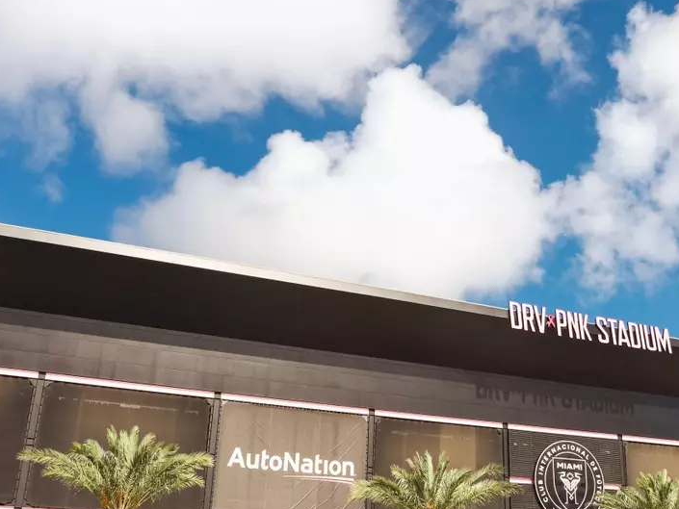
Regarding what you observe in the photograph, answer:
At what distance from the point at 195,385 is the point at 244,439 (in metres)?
3.80

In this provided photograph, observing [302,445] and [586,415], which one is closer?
[302,445]

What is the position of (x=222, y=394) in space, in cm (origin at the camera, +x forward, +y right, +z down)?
(3810, -595, 729)

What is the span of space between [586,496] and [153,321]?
26.7 m

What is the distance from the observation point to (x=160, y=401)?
36.8 metres

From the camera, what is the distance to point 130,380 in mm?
37376

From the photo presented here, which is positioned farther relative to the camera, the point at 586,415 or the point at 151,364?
the point at 586,415

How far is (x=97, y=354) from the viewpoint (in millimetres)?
37607

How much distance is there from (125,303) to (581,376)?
91.0 ft

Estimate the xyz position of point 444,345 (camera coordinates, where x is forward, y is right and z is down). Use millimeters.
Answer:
(42502, 6173, 5419)

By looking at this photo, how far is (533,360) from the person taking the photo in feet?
145

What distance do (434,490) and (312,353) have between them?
47.3ft

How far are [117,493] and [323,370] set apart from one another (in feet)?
55.7

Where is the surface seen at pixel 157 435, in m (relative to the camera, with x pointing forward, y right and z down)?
(35.92, -8.78, 8.88)

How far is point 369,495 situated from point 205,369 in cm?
1289

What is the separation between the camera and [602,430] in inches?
1769

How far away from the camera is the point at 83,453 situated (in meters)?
26.5

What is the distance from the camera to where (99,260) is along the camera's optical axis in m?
37.1

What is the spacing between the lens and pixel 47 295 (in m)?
37.6

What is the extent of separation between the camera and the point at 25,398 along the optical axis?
35301mm

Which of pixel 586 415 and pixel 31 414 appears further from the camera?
pixel 586 415
